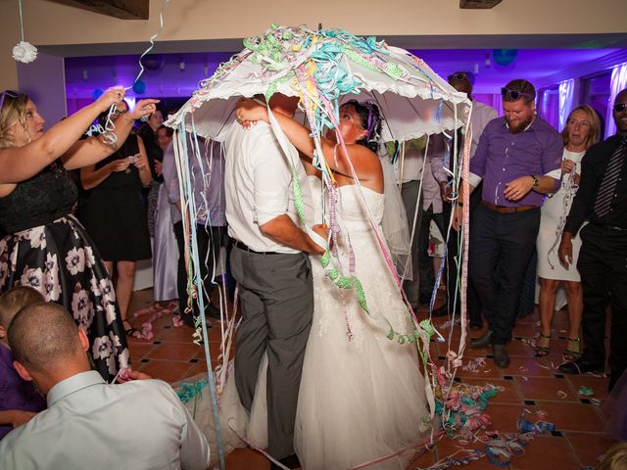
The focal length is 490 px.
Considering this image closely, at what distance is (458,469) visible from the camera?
224cm

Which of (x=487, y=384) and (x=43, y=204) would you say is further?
(x=487, y=384)

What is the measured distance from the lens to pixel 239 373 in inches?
95.0

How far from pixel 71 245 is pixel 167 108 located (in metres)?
4.47

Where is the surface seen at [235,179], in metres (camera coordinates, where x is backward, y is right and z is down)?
(-2.08, -0.33, -0.24)

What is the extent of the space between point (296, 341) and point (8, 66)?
4.10 m

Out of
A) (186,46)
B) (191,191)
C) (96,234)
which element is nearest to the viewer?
(191,191)

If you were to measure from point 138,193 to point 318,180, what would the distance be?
77.8 inches

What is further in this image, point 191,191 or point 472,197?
point 472,197

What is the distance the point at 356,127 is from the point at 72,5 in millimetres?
3237

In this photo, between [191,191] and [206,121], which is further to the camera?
[206,121]

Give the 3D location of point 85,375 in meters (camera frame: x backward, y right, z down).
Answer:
(-1.23, -0.57, 0.35)

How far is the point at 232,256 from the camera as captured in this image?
229cm

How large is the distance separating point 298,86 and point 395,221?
130 cm

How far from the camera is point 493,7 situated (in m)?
3.95

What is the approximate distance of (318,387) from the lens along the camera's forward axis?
218 cm

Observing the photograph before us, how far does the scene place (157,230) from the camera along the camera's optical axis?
4.45 meters

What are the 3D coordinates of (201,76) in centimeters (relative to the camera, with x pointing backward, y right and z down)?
(-985, -226, -319)

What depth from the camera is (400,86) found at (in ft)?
5.43

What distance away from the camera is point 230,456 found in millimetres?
2361

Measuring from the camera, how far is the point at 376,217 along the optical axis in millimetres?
2312

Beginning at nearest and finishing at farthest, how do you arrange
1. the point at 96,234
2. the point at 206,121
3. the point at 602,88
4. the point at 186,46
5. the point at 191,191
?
the point at 191,191 → the point at 206,121 → the point at 96,234 → the point at 186,46 → the point at 602,88

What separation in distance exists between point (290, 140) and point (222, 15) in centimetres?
274
